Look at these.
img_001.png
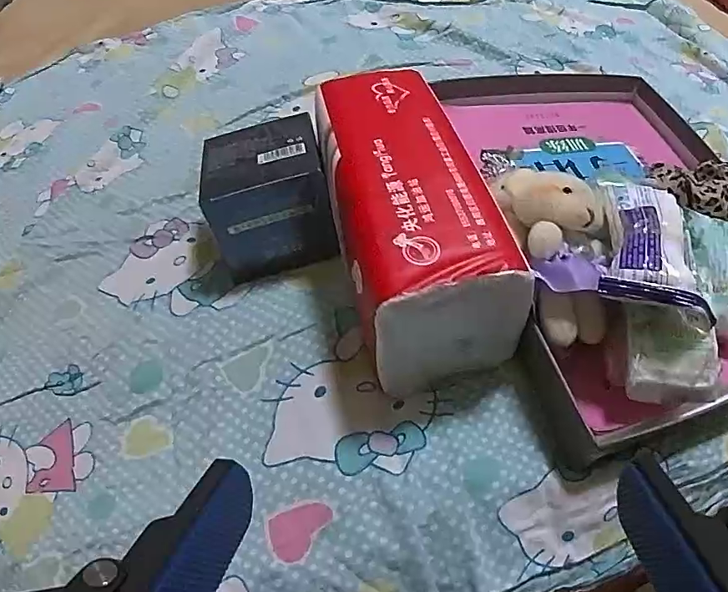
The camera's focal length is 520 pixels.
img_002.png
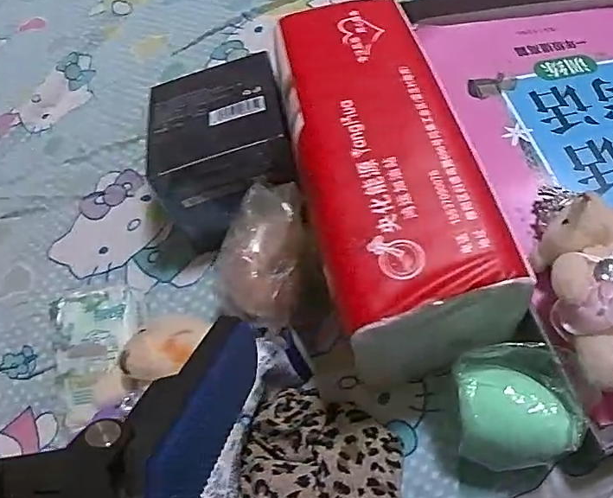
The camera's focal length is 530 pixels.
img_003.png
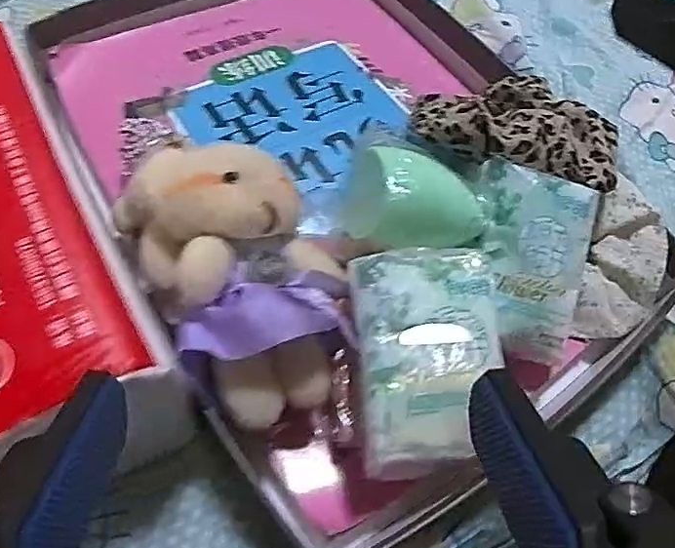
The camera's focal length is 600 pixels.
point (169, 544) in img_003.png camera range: 20.2cm
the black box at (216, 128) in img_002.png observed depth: 26.5cm
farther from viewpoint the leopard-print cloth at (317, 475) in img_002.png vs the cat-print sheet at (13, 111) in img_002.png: the cat-print sheet
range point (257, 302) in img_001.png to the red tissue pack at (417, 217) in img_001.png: 13.1cm
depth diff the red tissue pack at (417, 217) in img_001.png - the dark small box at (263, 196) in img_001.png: -5.8cm
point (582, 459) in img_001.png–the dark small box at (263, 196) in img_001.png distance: 22.5cm
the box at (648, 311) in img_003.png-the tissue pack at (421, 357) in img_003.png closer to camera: the tissue pack
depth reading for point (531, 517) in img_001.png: 22.9cm
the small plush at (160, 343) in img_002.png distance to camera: 22.6cm
